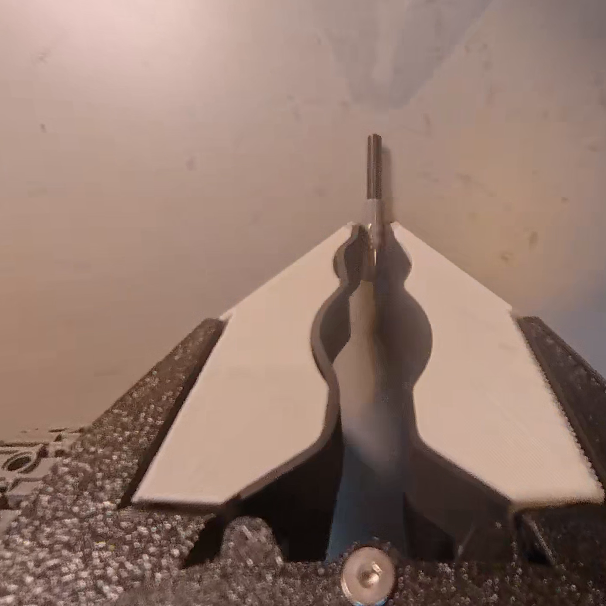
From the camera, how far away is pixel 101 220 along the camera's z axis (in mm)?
171

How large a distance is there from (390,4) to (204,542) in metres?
0.168

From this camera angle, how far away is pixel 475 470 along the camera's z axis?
0.065 meters

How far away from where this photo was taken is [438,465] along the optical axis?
0.224 ft

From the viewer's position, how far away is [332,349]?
0.106m

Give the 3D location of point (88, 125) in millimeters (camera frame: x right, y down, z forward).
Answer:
(-71, -62, 174)

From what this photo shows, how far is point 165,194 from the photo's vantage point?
167mm

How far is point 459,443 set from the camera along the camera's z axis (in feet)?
0.228

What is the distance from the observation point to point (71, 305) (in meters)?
0.171

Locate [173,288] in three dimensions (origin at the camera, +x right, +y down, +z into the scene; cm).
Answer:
(-4.0, -0.5, 16.5)

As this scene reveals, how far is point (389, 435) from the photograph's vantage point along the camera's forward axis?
0.484ft

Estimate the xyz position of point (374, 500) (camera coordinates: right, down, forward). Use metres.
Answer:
(0.023, 0.061, 0.147)

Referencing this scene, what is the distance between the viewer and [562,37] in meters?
0.143
